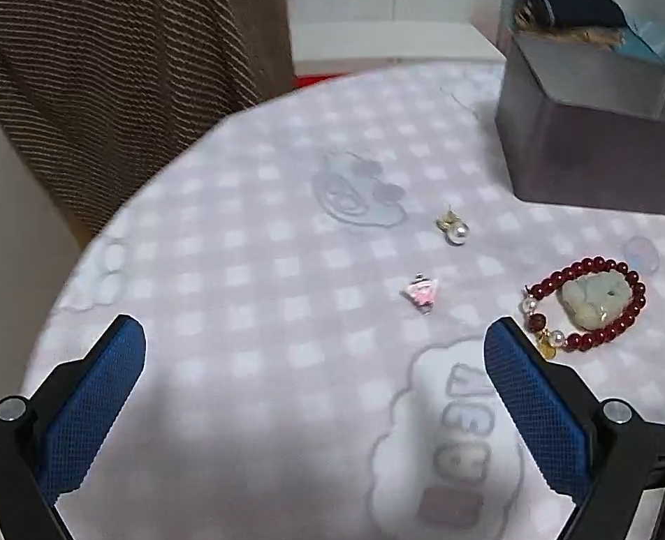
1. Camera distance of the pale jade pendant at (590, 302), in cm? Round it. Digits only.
18
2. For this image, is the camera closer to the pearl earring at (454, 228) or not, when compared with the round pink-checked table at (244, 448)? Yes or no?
No.
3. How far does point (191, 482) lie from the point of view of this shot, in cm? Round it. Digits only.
14
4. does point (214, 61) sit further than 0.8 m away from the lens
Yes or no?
No.
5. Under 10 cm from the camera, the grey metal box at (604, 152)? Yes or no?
No.
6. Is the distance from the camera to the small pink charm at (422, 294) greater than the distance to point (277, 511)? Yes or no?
Yes.
